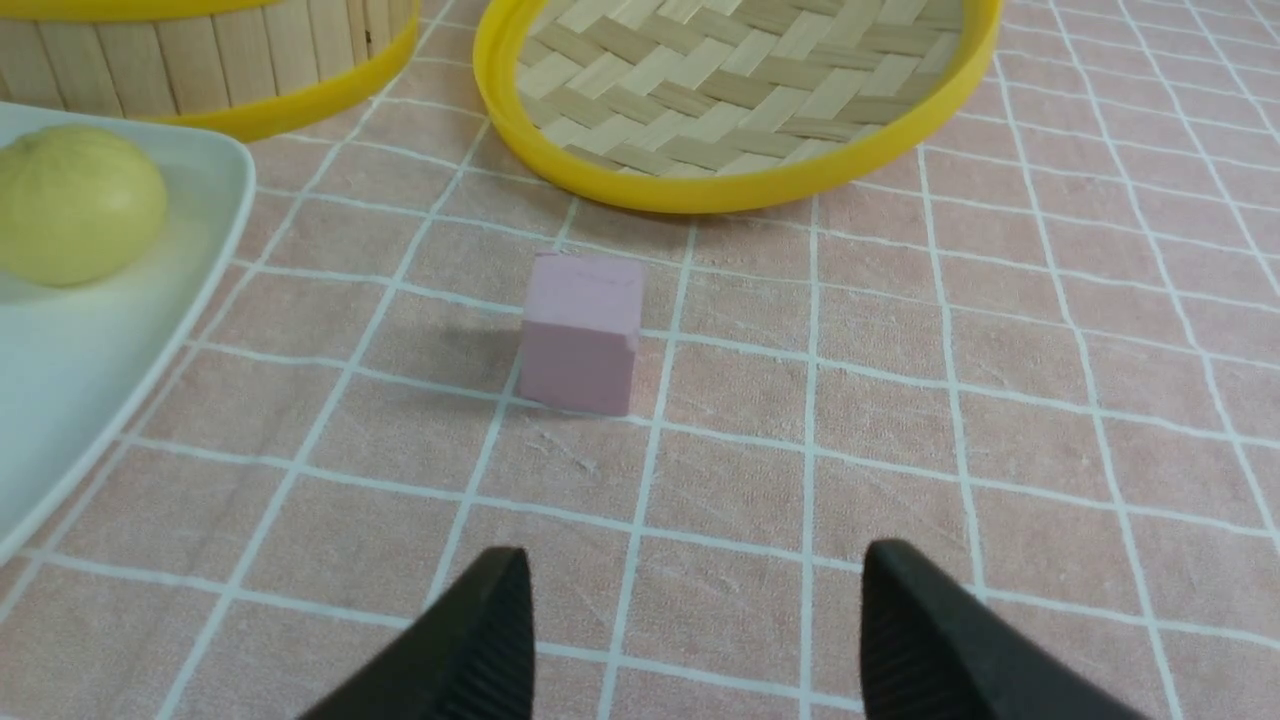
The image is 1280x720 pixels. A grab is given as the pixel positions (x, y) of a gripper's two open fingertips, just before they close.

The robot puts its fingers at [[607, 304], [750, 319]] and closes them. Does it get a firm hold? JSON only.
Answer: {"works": false, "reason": "finger_hits_object"}

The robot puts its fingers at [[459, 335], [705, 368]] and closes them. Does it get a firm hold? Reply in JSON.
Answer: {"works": true}

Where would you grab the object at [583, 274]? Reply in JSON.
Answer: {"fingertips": [[495, 342], [670, 361]]}

